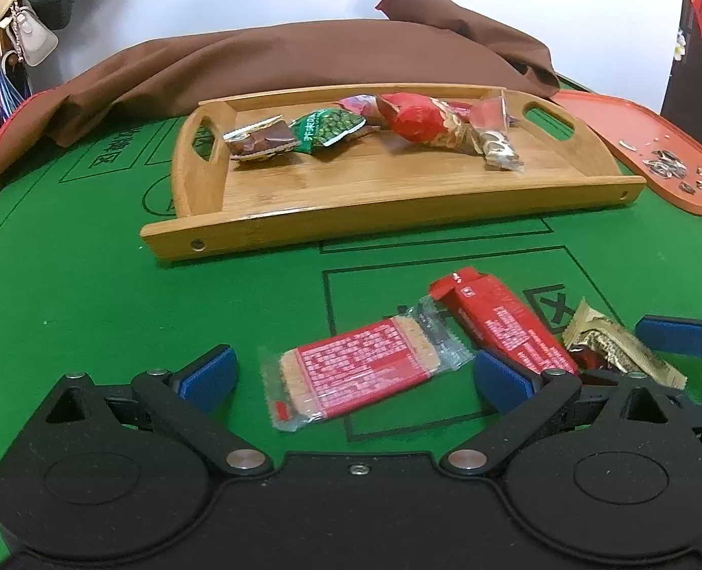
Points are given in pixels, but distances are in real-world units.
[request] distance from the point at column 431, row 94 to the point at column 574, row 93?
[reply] 31.7 cm
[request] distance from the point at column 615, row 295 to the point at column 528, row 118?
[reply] 27.8 cm
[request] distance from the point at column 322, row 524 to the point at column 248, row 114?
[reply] 39.6 cm
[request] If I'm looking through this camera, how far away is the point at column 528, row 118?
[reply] 37.4 cm
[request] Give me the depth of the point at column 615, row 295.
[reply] 18.7 cm
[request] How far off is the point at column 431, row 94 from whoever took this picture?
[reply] 40.4 cm
